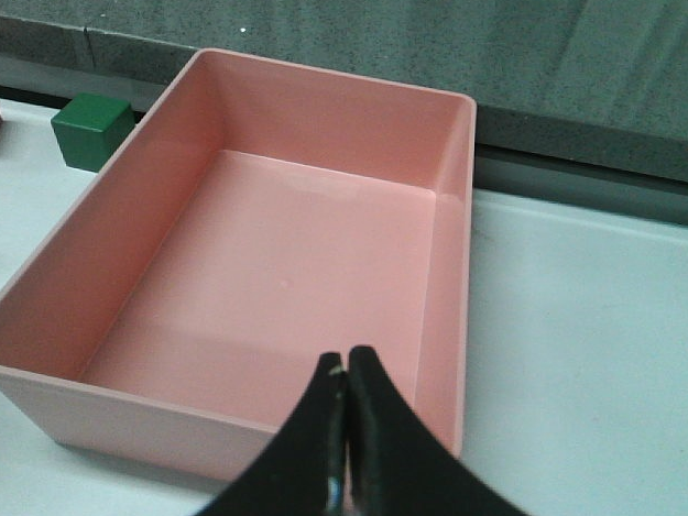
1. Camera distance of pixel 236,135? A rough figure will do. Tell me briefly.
Looking through the camera, pixel 236,135 is about 52 centimeters away.
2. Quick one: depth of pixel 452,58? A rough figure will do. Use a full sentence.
The distance between the camera and pixel 452,58 comes out to 51 centimeters.
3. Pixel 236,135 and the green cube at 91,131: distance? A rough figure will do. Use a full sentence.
The 3D distance between pixel 236,135 and the green cube at 91,131 comes to 12 centimeters.
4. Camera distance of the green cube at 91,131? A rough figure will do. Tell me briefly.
The depth of the green cube at 91,131 is 46 centimeters.
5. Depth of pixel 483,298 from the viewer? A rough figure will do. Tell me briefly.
The distance from the camera to pixel 483,298 is 44 centimeters.
